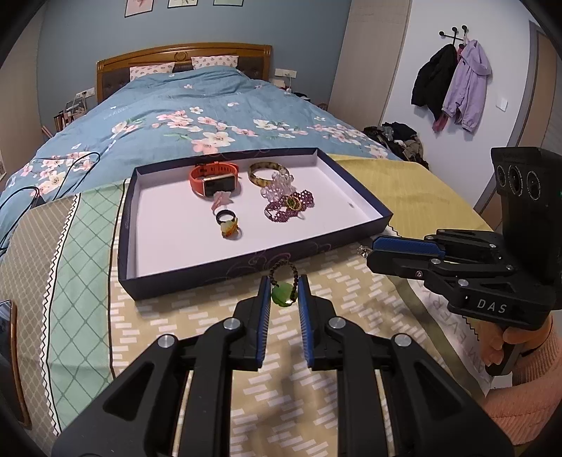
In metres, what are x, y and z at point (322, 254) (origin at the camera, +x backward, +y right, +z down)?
(-0.227, 0.043, 0.029)

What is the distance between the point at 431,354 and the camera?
0.15 meters

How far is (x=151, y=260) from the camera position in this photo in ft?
0.60

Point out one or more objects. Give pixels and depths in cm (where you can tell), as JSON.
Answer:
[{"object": "orange watch", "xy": [213, 178], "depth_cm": 25.1}, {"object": "purple beaded bracelet", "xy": [288, 208]}, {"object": "blue floral duvet", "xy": [197, 116], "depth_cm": 71.0}, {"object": "dark tray", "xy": [197, 281], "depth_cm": 16.8}, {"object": "bangle", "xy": [264, 169]}, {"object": "pink sleeve", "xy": [527, 397]}]

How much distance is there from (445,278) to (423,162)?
1738 millimetres

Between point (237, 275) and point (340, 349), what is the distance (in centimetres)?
13.2

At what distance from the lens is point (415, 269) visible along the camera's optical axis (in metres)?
0.12

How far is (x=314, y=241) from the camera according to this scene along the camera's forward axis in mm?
203

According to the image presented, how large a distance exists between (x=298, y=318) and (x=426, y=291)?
0.16 m

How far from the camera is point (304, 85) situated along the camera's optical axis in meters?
2.17

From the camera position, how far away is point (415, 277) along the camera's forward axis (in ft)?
0.40

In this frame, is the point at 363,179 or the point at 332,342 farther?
the point at 363,179

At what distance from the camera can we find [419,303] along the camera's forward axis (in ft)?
0.63

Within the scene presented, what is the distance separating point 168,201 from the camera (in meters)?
0.25

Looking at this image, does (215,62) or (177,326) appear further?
(215,62)

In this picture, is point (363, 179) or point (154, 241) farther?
point (363, 179)

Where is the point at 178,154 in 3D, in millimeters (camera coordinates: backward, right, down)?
(-449, -247, -170)

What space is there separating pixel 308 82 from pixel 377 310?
2.69m
